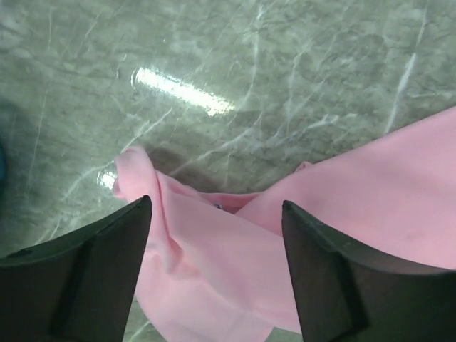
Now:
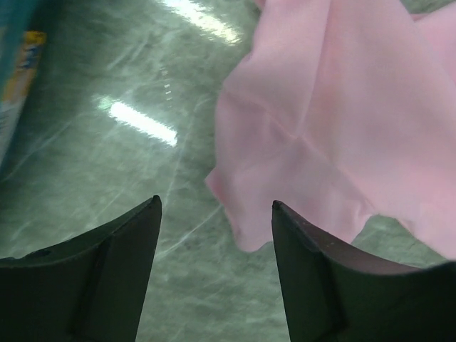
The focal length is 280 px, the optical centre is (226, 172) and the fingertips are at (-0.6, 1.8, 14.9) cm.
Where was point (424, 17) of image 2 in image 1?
[251, 200]
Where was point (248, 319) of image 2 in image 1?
out of view
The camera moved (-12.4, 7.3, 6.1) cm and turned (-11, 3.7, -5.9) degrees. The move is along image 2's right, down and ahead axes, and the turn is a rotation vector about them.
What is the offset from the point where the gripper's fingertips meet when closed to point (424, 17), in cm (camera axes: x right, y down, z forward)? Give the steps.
Match in image 1: (251, 200)
Lens distortion: small
Without the rotation = (251, 200) rotated by (11, -3.7, 5.9) degrees = (233, 148)
Parallax in x = 233 - 424 = -191 px
Pixels from centre = 233 - 226 = 7 px
Depth = (focal length × move right - pixels from centre × move ahead) / parallax = (280 × (-12.4) - 7 × 6.1) / (-191) = (-3472 - 42.7) / (-191) = -3514.7 / (-191) = 18.4 cm
Right of the camera ≈ 13.1 cm
Down from the camera ≈ -10.4 cm
Offset = (right, down, depth) - fingertips = (13.1, -10.4, 18.4) - (-0.6, 1.8, 14.9) = (13.7, -12.2, 3.5) cm
Would the fingertips close on that exact spot? no
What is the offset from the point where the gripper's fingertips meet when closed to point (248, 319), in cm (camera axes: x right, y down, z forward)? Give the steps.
Match in image 1: out of view, so can't triangulate
Depth by eye ≈ 27.8 cm
Right of the camera = (x - centre x) × depth / focal length = (248 - 226) × 27.8 / 280 = 2.2 cm
Down from the camera = (y - centre y) × depth / focal length = (319 - 172) × 27.8 / 280 = 14.6 cm
Offset = (right, down, depth) - fingertips = (2.2, 14.6, 27.8) - (-0.6, 1.8, 14.9) = (2.8, 12.8, 12.9) cm
Would the fingertips close on that exact spot? no
